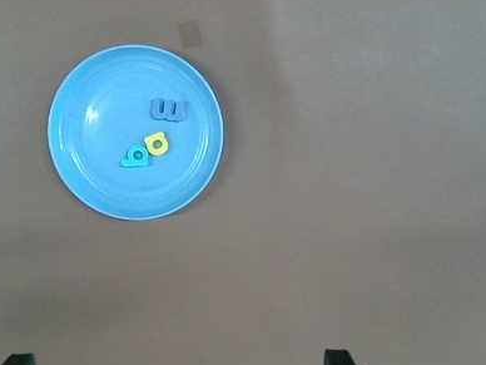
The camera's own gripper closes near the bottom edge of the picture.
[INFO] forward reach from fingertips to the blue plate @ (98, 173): 41 centimeters
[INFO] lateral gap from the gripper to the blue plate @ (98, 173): 13 centimeters left
